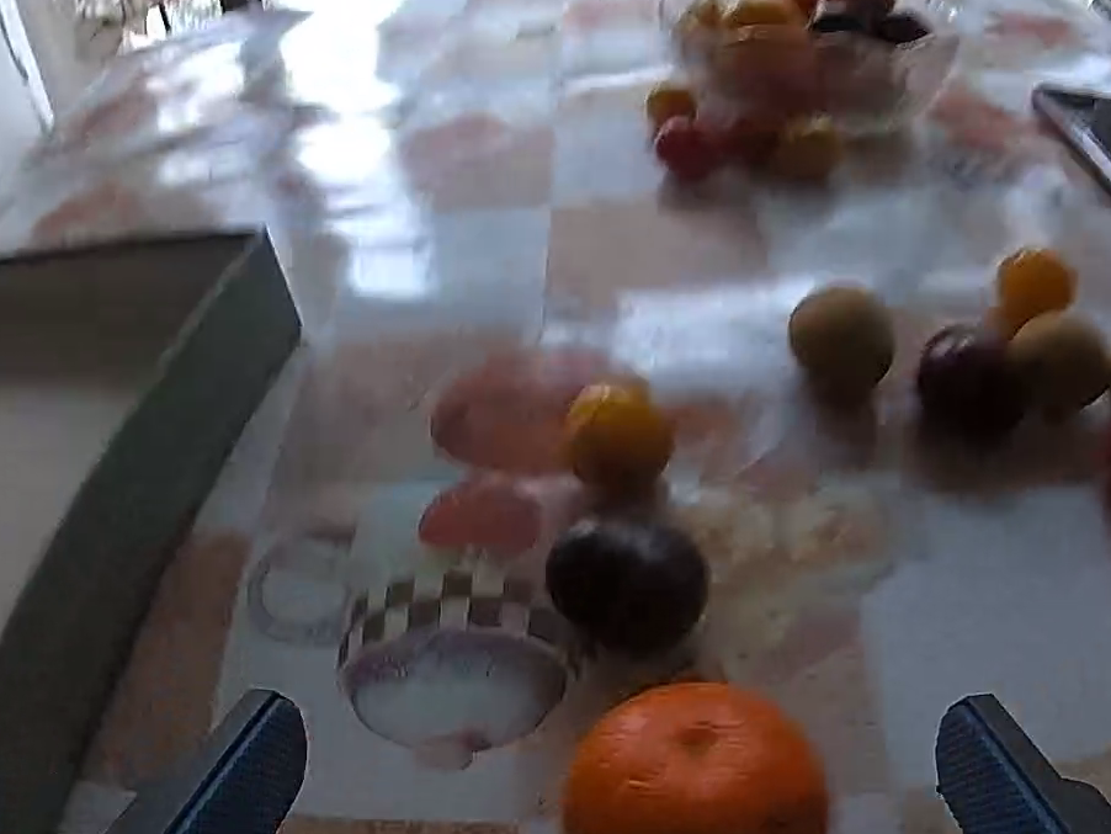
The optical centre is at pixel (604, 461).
Provide the 3D position vector of the dark plum in the camera's frame, axes x right, y down, z forward, in mm. -> 2, 17, 129
